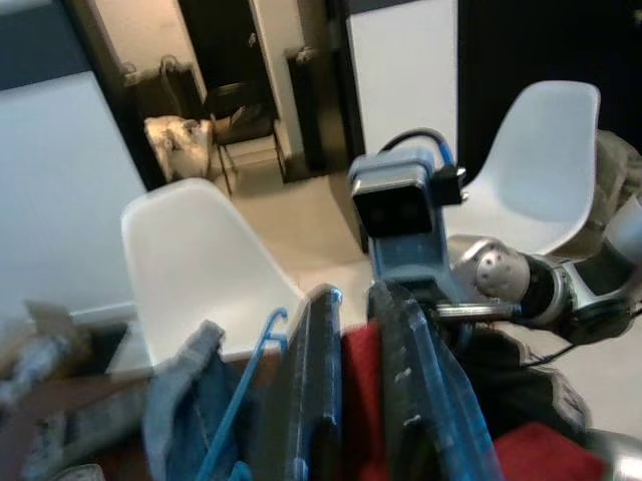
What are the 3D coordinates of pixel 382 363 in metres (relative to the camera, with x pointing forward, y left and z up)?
(0.078, -0.012, -0.024)

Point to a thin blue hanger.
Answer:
(238, 394)

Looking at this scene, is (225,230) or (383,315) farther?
(225,230)

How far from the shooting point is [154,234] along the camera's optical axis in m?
0.899

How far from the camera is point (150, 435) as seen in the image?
0.403 m

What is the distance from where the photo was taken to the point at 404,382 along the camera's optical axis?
6.9cm

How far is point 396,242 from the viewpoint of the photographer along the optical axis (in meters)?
0.250

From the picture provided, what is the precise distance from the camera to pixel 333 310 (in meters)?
0.091

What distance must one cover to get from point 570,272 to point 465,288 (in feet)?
0.359

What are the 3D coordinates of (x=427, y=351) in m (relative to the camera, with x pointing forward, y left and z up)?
(0.074, -0.019, -0.020)

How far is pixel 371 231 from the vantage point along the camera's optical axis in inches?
9.61

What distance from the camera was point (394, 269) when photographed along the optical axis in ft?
0.862

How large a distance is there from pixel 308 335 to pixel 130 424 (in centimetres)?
53.1

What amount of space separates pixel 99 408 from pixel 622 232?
0.637 metres

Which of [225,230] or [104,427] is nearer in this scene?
[104,427]

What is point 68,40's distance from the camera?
925mm

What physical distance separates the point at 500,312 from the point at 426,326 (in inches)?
6.84

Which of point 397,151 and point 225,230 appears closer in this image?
point 397,151
